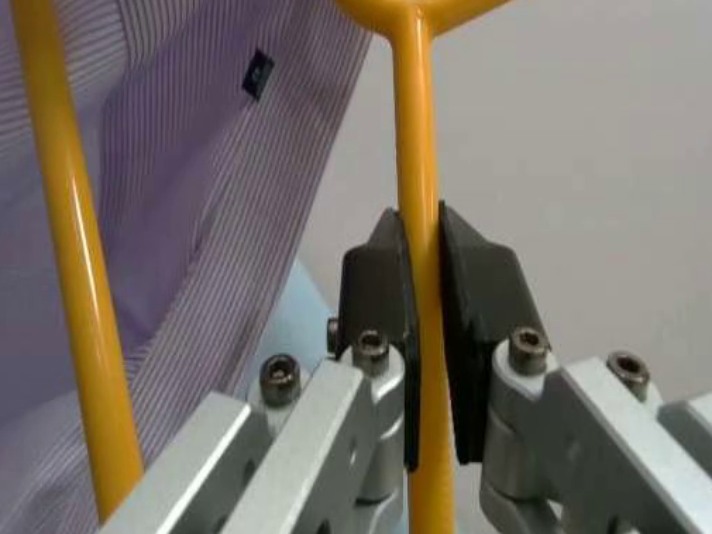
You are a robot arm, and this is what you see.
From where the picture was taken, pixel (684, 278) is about 56.1 cm away.
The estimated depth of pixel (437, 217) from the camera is 12.0 cm.
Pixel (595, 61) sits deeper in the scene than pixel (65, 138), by 44.1 cm.
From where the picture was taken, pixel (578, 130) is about 56.8 cm away.
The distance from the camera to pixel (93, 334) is 11.4 cm.
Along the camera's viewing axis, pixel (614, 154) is 56.5 cm out.
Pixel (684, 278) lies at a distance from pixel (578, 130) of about 19.5 cm.
